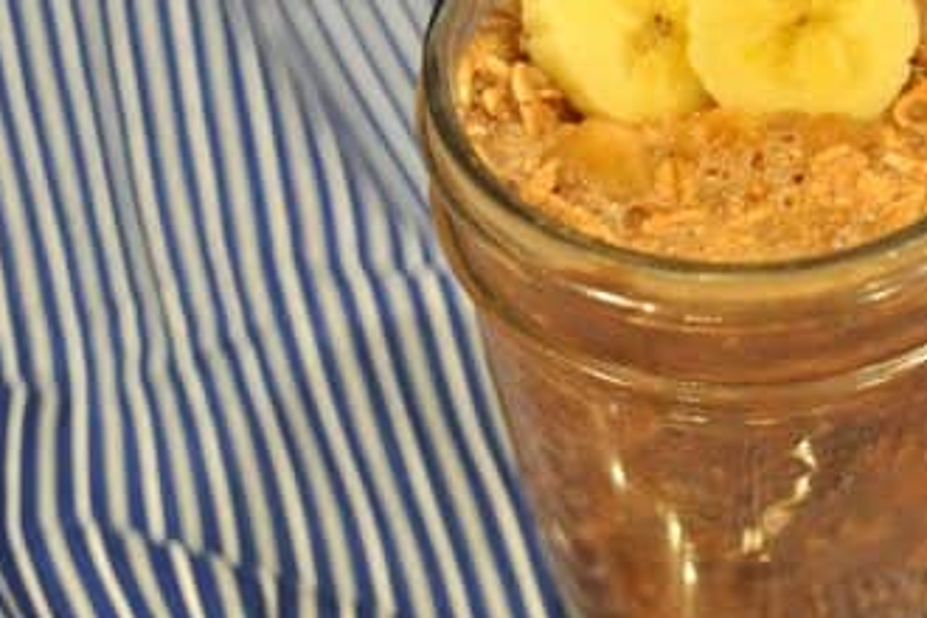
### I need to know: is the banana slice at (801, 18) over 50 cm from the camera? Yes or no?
No.

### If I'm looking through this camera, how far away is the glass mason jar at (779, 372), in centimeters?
34.5 cm.

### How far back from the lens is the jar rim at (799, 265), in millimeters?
330 mm.

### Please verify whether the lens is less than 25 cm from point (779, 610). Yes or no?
No.

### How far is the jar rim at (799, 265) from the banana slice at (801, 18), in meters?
0.036 m.

